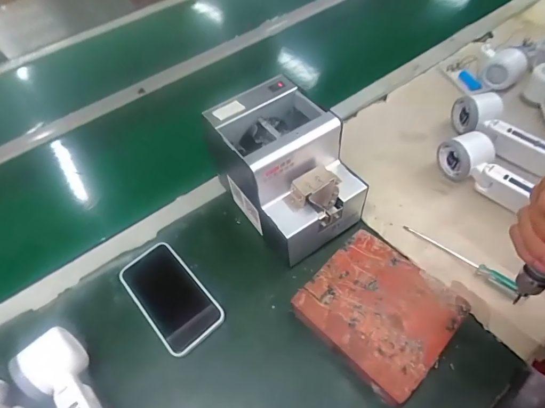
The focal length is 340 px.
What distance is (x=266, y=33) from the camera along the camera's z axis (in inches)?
35.30

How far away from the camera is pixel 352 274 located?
1.282 ft

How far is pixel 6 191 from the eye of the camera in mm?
520

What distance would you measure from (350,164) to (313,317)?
0.244m

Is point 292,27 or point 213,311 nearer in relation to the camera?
point 213,311

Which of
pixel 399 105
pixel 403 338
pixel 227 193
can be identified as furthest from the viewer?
pixel 399 105

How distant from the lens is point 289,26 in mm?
863

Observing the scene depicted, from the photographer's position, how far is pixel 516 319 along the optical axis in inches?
15.10

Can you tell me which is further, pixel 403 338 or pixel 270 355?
pixel 270 355

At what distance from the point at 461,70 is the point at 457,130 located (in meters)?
0.150

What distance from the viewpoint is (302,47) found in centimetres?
104.1

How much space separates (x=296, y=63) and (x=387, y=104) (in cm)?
63.3

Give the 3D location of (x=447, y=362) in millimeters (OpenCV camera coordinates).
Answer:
(185, 168, 364)

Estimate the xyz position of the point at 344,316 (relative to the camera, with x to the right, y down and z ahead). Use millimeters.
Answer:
(76, 119, 364)

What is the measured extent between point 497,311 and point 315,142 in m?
0.281

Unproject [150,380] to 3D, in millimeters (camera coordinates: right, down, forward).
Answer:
(-135, 194, 379)

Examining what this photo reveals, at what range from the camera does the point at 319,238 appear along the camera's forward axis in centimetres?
43.7

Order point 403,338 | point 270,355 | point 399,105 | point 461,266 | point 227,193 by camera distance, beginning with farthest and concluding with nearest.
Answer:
point 399,105 > point 227,193 > point 461,266 > point 270,355 > point 403,338

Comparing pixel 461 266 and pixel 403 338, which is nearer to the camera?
pixel 403 338

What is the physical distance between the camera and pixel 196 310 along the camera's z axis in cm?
41.4

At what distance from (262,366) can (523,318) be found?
11.67 inches

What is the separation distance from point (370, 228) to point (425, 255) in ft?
0.245

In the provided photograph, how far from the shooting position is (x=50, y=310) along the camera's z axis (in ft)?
1.394
